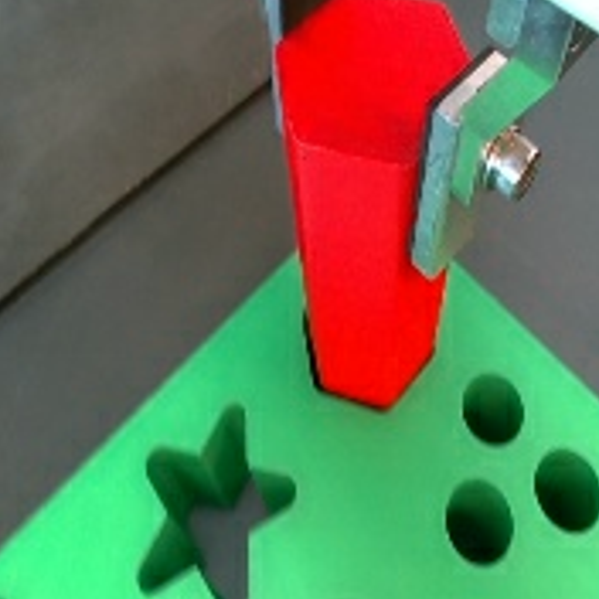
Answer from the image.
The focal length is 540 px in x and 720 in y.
range to point (39, 1)	289 millimetres
range to point (308, 226)	140 millimetres
range to point (250, 253)	295 millimetres
range to point (52, 325)	291 millimetres
range to point (304, 573)	172 millimetres
range to point (222, 45)	332 millimetres
point (100, 321) depth (from camera)	288 millimetres
